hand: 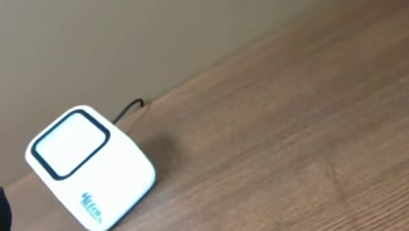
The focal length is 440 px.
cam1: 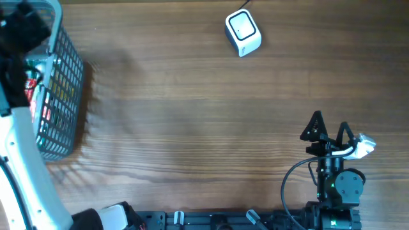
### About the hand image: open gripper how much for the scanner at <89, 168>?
87 millimeters

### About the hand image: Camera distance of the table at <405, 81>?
397 millimeters

